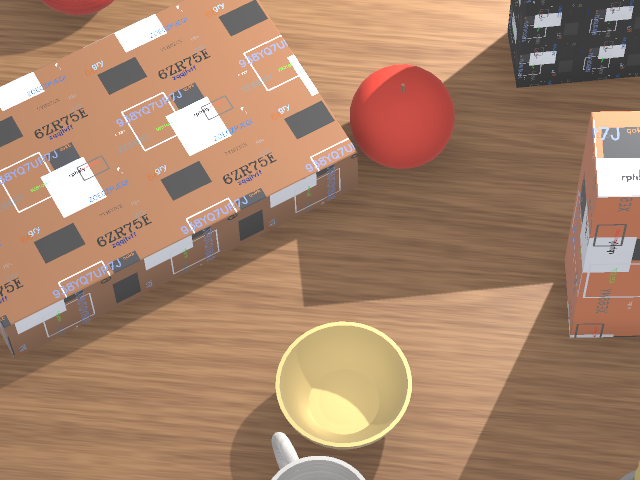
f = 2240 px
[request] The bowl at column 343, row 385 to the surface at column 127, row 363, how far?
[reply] 0.17 m.
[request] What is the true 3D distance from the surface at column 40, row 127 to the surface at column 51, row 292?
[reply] 0.14 m.
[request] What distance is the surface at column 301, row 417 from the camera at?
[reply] 1.66 m.
